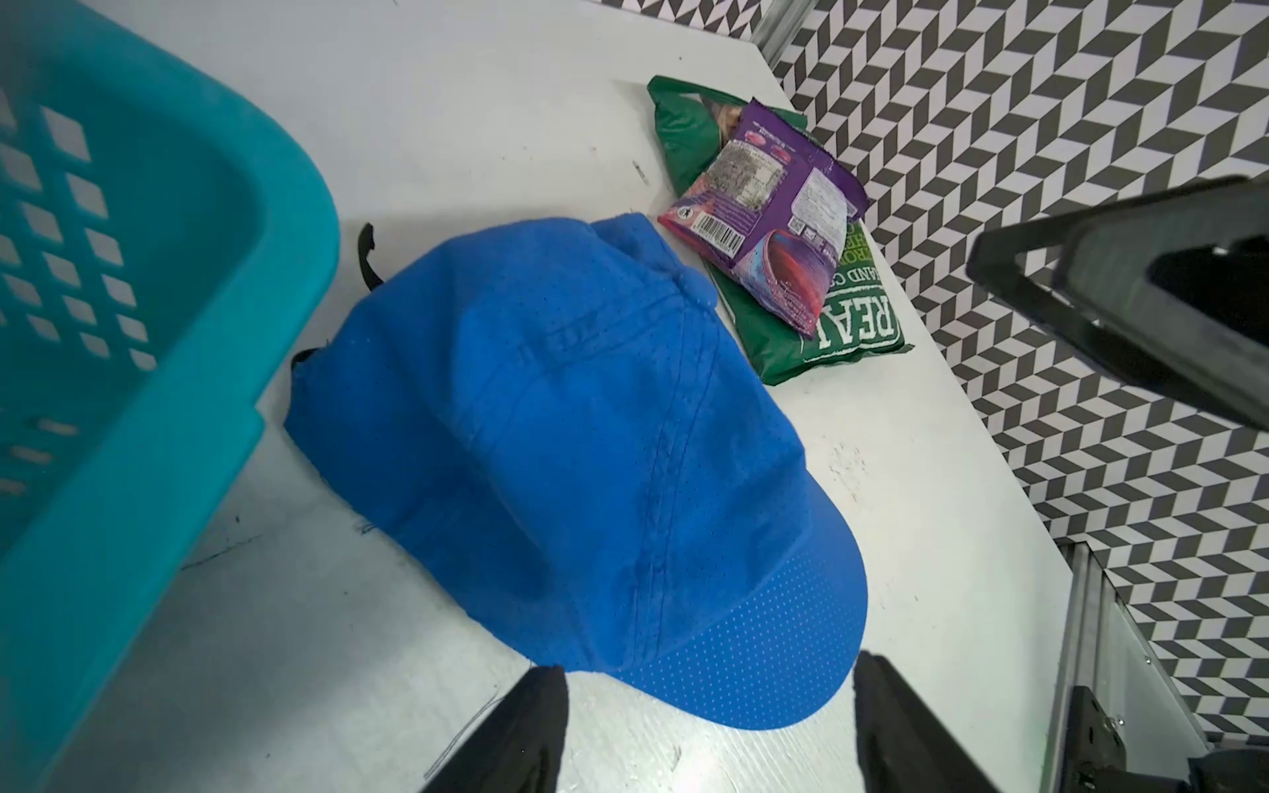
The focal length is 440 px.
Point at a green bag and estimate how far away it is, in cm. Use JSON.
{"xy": [861, 332], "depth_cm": 36.2}
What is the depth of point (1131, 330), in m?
0.105
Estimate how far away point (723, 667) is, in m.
0.228
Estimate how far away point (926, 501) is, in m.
0.407
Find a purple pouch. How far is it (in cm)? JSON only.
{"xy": [764, 216], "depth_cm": 33.2}
